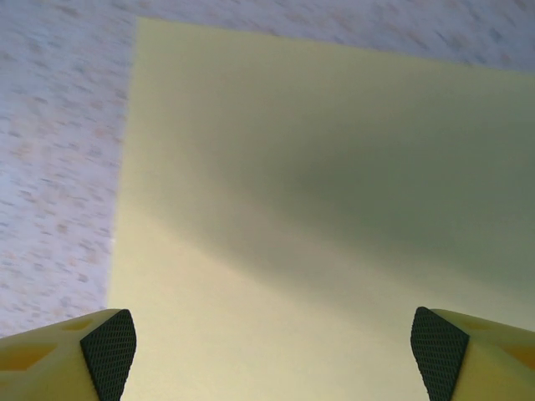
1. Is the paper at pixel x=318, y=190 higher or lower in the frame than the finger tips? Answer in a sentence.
The paper at pixel x=318, y=190 is higher in the frame.
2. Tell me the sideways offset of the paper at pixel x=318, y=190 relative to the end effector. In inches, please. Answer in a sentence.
To line the gripper up with the paper at pixel x=318, y=190, it needs to move 0.7 in to the right.
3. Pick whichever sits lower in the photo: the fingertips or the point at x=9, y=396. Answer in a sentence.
In the photo, the point at x=9, y=396 appears lower than the fingertips.
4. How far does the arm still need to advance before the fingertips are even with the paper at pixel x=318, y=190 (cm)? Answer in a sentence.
Measured along the approach axis, the fingertips are short of the paper at pixel x=318, y=190 by 4.7 cm.
